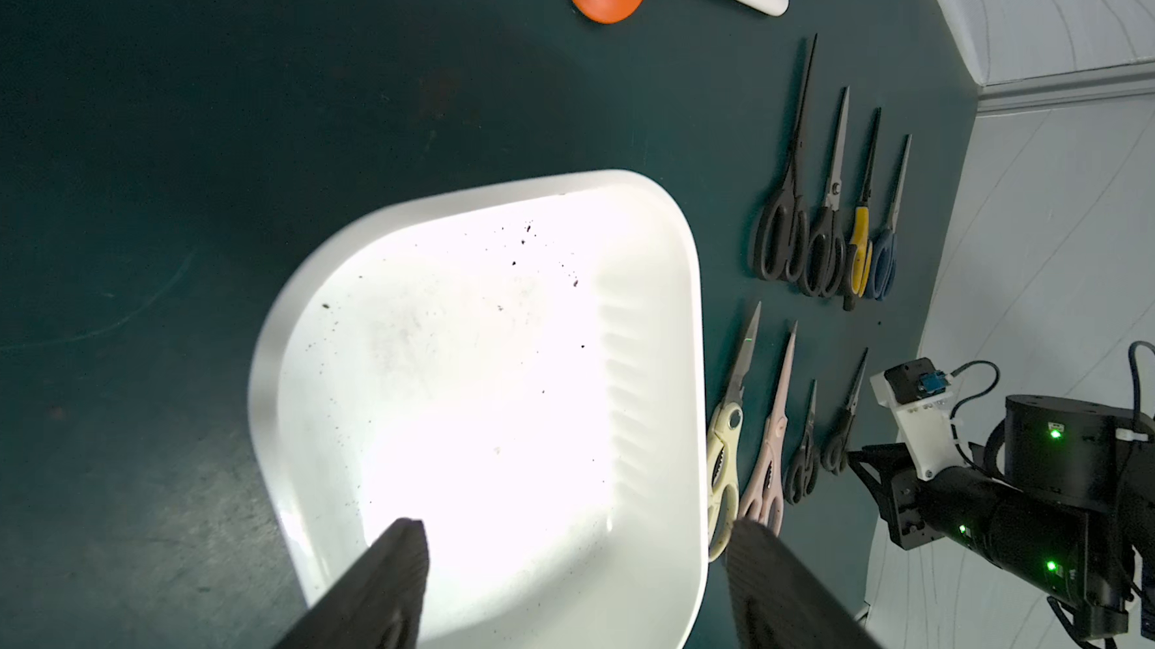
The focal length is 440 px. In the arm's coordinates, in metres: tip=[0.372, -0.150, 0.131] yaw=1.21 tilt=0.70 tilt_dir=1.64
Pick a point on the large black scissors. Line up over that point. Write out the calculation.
Large black scissors: at (783, 220)
Where the gripper would land: (416, 386)
Offset right in the picture ≈ 0.261 m
Offset up in the picture ≈ 0.058 m
Picture right, in the arm's axes = (cos(yaw), sin(yaw)) = (cos(1.21), sin(1.21)) = (0.353, 0.936)
Picture up, in the arm's axes = (-sin(yaw), cos(yaw)) = (-0.936, 0.353)
Move = offset right × picture right + offset up × picture up = 0.261 × (0.353, 0.936) + 0.058 × (-0.936, 0.353) = (0.038, 0.265) m
New position = tip + move = (0.372, -0.150) + (0.038, 0.265) = (0.410, 0.115) m
Length of the move = √(0.038² + 0.265²) = 0.268 m
Already lined up (within 0.02 m)? 0.268 ≥ 0.02, so no
